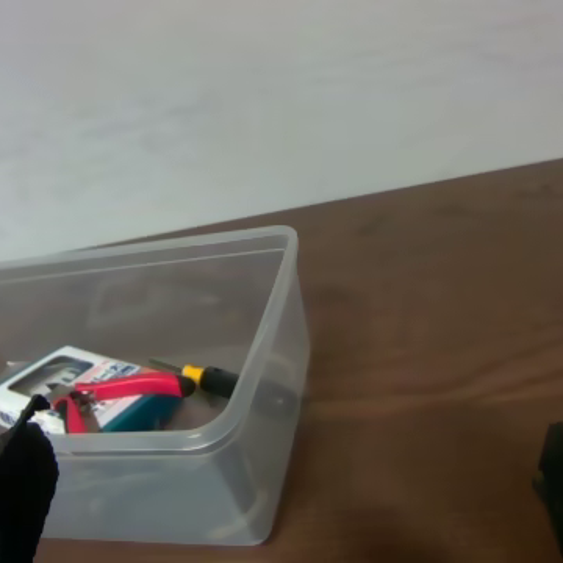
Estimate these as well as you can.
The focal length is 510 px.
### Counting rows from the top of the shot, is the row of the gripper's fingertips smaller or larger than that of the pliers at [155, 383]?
The row number is larger for the gripper's fingertips.

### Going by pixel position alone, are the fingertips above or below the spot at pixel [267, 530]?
The fingertips appear above the spot at pixel [267, 530] in the camera image.

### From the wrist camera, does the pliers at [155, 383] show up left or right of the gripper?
Looks like left.

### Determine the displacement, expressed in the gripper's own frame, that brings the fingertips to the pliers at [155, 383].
Move the gripper 9.6 cm to the left, 14.0 cm down and 21.6 cm forward.

